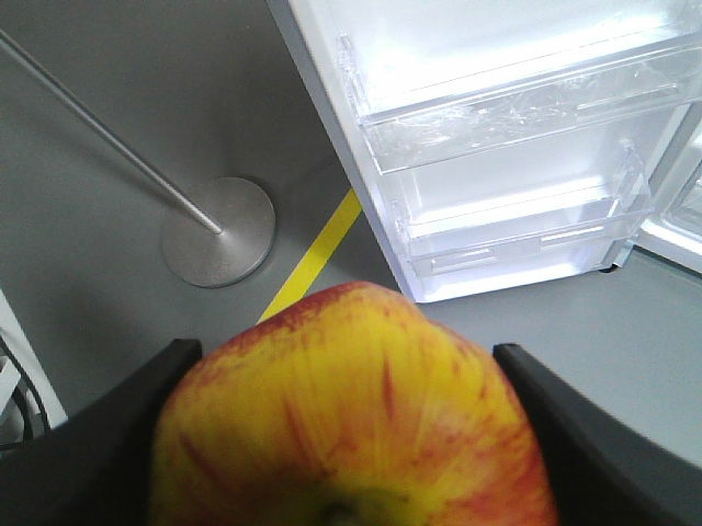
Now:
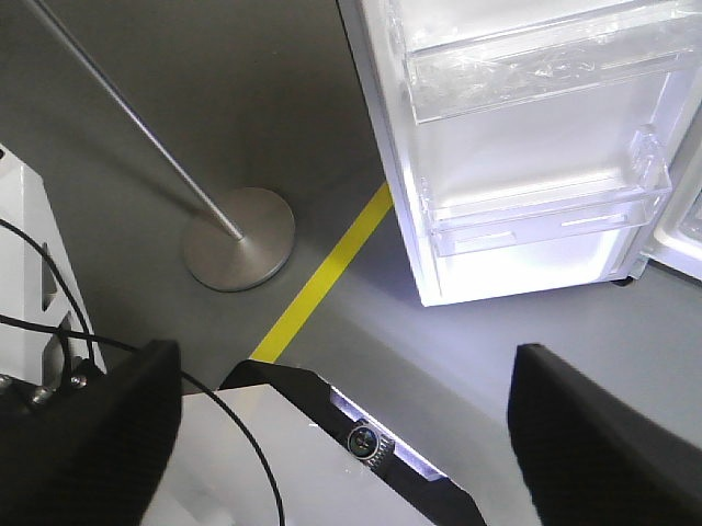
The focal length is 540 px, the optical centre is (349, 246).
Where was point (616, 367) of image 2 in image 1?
[600, 357]
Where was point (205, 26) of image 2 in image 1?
out of view
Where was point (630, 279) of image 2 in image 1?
[614, 267]
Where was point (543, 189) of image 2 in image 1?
[522, 203]
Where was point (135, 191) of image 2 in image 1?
[109, 183]
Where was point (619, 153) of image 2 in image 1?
[600, 164]
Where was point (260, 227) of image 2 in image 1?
[239, 220]
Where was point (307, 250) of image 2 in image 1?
[288, 242]
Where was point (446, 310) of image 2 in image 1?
[431, 305]
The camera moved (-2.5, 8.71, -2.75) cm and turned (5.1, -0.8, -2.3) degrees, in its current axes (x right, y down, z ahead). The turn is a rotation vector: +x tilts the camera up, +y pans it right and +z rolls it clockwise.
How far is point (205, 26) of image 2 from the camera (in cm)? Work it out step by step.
Same point in image 1: out of view, so can't triangulate
Estimated depth ≈ 177.3 cm
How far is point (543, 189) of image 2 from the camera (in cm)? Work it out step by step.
Same point in image 1: (522, 203)
Lens distortion: small
With the camera's turn undone = (522, 203) rotated by (-5.1, 0.8, 2.3) degrees = (531, 258)
Disparity in y = 258 - 189 = 69 px
Pixels from centre = 258 - 246 = 12 px
Depth = (focal length · move down - pixels from centre · move ahead) / disparity = (540 · 8.71 - 12 · (-2.75)) / 69 = (4703.4 - (-33)) / 69 = 4736.4 / 69 = 68.6 cm
